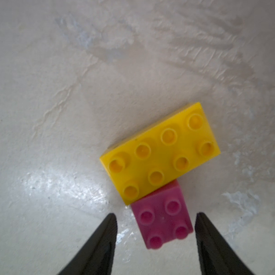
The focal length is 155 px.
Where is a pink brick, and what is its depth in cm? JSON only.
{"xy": [162, 221], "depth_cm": 9.6}
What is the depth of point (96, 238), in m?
0.075
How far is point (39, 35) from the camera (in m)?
0.093
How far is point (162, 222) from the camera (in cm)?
9.6
